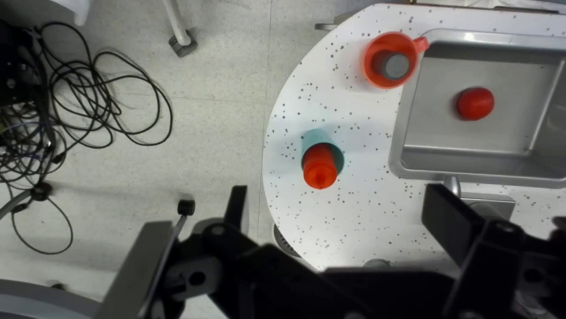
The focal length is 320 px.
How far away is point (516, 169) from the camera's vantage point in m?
0.450

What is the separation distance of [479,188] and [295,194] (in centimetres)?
24.7

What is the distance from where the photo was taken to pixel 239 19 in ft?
2.901

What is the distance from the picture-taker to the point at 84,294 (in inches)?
49.95

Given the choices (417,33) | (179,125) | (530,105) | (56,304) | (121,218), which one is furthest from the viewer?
(121,218)

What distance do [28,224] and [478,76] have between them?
1391 mm

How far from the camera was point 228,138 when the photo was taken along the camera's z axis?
3.345 ft

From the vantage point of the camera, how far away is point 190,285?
0.113 m

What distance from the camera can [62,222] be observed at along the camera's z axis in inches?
44.89

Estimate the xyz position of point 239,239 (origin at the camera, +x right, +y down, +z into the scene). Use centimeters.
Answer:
(-1.4, 2.6, 10.8)

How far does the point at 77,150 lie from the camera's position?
1038 millimetres

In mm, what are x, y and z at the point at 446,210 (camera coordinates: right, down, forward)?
(71, 22, 140)

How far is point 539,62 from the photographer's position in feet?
1.425

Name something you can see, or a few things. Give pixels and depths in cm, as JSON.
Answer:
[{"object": "cup", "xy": [315, 134], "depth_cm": 39.0}, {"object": "mug", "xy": [398, 40], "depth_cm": 33.3}, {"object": "orange ketchup bottle", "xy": [319, 169], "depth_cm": 30.9}, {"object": "sink", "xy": [521, 133], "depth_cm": 47.4}, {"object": "red ball", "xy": [476, 103], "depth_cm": 43.3}, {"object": "speckled white counter", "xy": [358, 212], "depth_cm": 45.6}]

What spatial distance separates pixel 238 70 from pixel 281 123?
0.582 metres

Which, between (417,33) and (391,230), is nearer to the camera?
(417,33)

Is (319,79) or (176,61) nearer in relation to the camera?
(319,79)

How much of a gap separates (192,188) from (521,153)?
2.960ft
